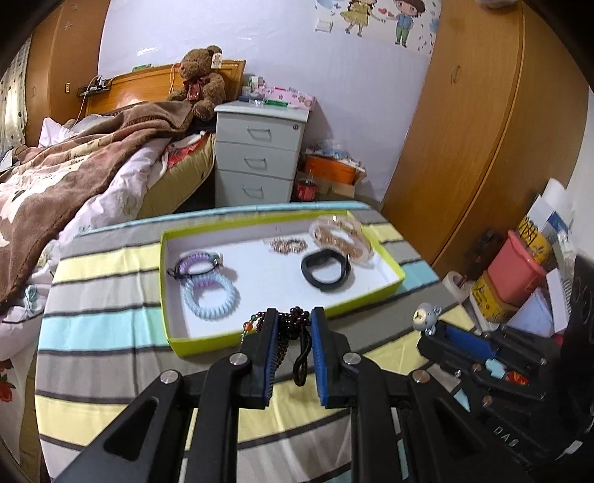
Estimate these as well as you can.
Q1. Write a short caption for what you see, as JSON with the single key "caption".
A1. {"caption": "A gripper holds a dark beaded band over a table with a striped cloth in a bedroom."}

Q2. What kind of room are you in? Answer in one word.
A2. Bedroom

Q3. Let me know the depth of the lime tray @ (208, 344). Tell me briefly.
A3. Looks like 175 mm.

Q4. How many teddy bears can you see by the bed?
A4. There is one teddy bear.

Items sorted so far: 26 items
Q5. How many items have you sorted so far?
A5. 26 items

